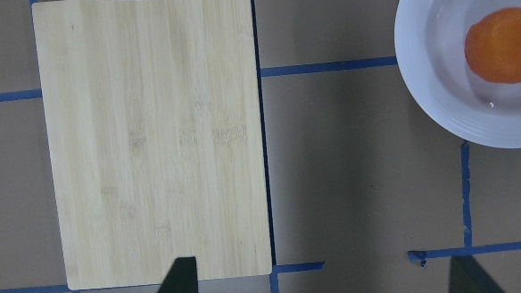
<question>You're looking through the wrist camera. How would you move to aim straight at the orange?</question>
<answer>0.20 m right, 0.10 m up</answer>
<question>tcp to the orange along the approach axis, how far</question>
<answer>around 0.25 m</answer>
